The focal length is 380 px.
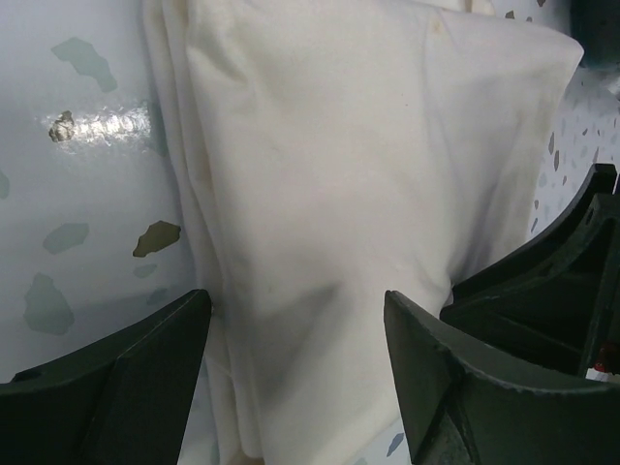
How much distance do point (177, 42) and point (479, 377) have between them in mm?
129

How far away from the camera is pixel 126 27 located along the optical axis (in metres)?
0.126

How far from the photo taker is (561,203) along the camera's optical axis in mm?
395

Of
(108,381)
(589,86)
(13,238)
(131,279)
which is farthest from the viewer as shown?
(589,86)

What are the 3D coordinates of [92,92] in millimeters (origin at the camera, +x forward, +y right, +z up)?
(123, -74, 47)

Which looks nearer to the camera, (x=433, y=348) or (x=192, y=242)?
(x=433, y=348)

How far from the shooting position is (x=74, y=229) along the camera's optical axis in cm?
12.6

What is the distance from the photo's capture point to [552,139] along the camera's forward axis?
35.6 centimetres

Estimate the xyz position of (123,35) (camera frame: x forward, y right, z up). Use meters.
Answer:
(0.126, -0.065, 0.068)

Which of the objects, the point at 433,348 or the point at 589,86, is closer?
the point at 433,348

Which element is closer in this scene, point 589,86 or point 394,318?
point 394,318

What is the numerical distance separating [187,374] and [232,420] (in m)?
0.070

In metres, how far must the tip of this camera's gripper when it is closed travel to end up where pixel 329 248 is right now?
0.026

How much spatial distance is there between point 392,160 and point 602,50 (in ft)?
1.019

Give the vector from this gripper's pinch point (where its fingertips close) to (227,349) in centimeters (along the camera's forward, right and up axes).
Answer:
(1.6, -3.1, -2.5)

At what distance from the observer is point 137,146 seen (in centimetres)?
13.4

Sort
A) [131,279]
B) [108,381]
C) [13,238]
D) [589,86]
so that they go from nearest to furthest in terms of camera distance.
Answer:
[108,381]
[13,238]
[131,279]
[589,86]

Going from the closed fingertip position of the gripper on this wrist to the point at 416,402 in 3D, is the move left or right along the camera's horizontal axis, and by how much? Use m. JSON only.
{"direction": "right", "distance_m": 0.036}

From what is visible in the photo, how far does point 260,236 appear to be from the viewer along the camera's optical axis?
0.447 ft

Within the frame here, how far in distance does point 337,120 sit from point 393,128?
0.035 metres

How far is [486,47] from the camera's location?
208 millimetres

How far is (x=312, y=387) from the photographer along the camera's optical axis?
15.9 centimetres

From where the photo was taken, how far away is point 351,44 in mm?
151

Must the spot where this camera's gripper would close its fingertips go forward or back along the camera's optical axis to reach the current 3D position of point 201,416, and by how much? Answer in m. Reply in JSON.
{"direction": "forward", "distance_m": 0.020}

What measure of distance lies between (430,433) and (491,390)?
38mm

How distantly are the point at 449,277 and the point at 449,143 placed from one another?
0.285 ft

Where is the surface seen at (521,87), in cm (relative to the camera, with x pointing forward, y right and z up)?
(23.0, 12.6, 9.1)
